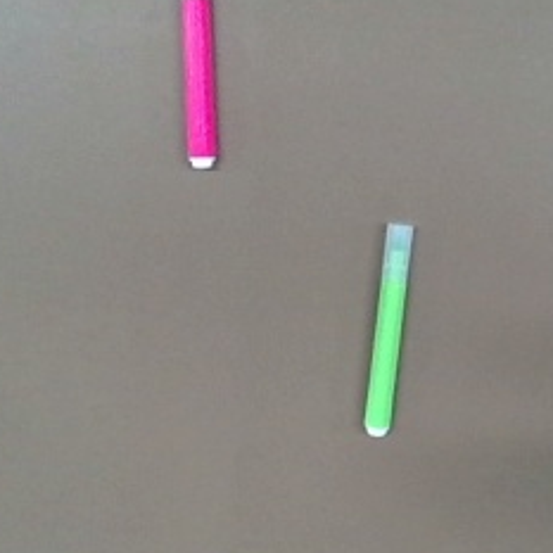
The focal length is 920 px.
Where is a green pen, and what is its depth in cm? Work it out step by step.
Location: (388, 331)
Endpoints: (376, 437), (401, 223)
Span in pixels = √((401 − 376)² + (437 − 223)²) = 215 px
Physical span ≈ 13.6 cm
Depth = focal length × physical span ÷ span in pixels = 920 × 13.6 ÷ 215 = 58.2 cm
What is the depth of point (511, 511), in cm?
59.0
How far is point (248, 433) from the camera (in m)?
0.582
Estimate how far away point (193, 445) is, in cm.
58.4
